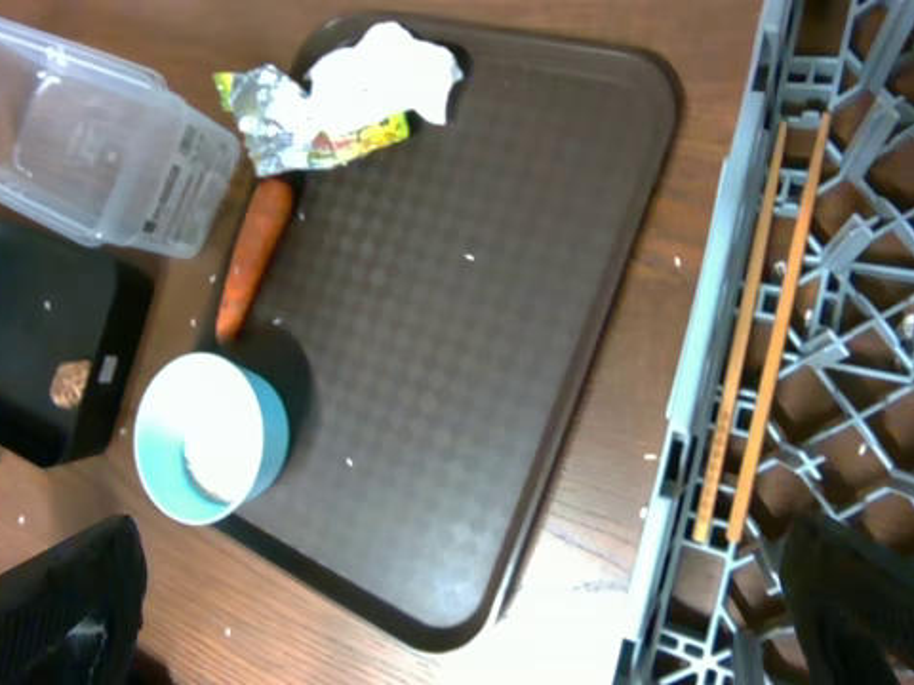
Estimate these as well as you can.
- the wooden stick at [772, 364] distance from fingertips: 28.7 centimeters
